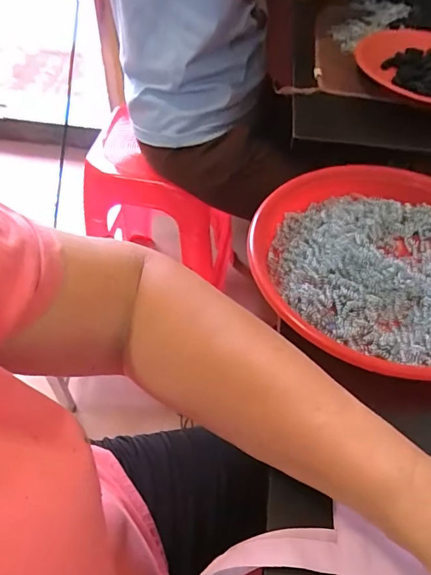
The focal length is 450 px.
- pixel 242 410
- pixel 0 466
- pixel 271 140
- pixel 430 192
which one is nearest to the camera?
pixel 0 466

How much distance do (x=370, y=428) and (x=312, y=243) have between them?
22.4 centimetres

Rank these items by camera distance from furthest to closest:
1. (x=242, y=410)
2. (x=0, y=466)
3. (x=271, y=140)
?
(x=271, y=140), (x=242, y=410), (x=0, y=466)

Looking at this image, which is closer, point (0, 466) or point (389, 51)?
point (0, 466)

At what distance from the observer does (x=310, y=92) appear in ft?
2.056

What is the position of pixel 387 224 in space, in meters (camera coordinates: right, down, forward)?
(0.163, -0.054, 0.438)

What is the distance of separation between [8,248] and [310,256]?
0.823 ft

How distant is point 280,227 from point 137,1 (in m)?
0.569

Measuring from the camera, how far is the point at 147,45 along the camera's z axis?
84.8cm

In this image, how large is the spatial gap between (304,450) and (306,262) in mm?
201

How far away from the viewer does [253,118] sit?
0.928m

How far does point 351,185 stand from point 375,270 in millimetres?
121

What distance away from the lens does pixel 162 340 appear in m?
0.269

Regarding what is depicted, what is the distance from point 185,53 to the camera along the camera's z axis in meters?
0.829

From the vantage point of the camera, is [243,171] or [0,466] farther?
[243,171]

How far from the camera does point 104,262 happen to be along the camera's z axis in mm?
282

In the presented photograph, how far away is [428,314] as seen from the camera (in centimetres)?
36.0

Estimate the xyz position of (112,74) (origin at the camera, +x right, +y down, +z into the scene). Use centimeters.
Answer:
(-35.1, -70.7, 175.8)

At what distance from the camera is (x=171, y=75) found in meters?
0.857

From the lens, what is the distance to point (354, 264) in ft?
1.273

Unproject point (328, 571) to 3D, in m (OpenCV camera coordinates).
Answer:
(0.064, 0.160, 0.226)

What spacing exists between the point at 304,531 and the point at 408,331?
179 millimetres
